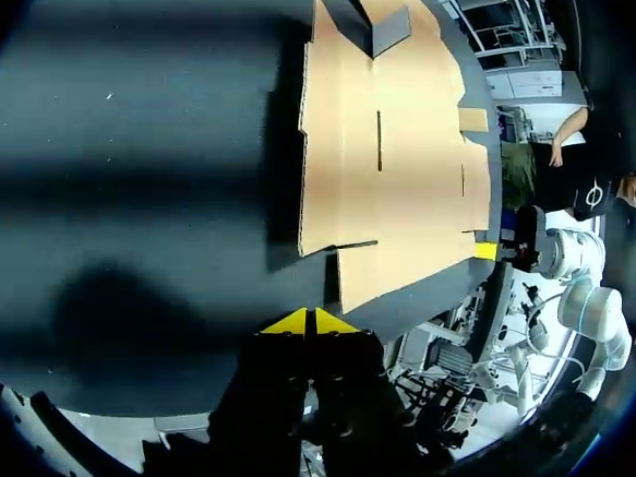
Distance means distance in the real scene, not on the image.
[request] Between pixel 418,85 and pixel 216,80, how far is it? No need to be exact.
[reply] 19 centimetres
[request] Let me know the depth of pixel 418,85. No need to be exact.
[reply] 17 centimetres
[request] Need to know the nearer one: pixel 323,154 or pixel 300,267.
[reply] Pixel 323,154
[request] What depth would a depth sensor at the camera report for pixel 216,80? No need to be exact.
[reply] 8 centimetres
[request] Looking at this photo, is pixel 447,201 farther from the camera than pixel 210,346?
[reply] Yes
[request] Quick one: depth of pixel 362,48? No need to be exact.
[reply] 13 centimetres
